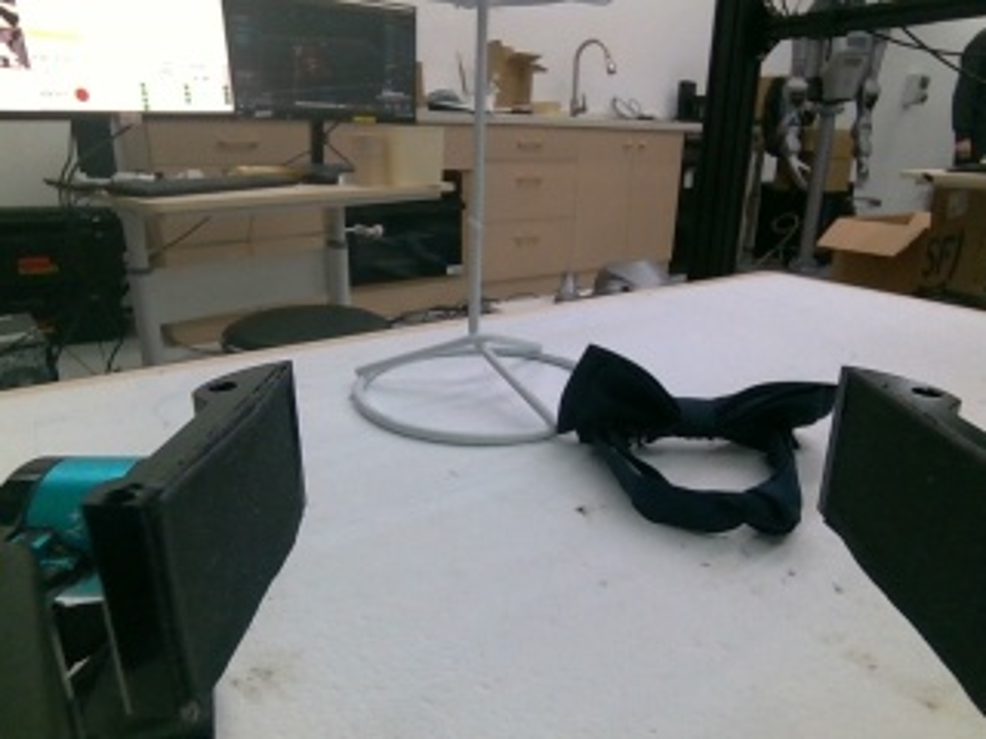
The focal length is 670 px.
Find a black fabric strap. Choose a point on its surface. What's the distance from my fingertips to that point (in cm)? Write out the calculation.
Where the fingertips would meet: at (553, 413), depth: about 11.4 cm
Black fabric strap: at (620, 407), depth: about 29.1 cm
Forward = object depth - fingertip depth = 29.1 - 11.4 = 17.7 cm
Right of the fingertips: about 4.4 cm
Down from the fingertips: about 0.9 cm
Straight-line distance = sqrt(forward^2 + right^2 + down^2) = sqrt(17.7^2 + 4.4^2 + 0.9^2) = 18.3 cm
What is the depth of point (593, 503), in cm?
25.8
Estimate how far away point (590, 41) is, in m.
3.297
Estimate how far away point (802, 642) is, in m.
0.189
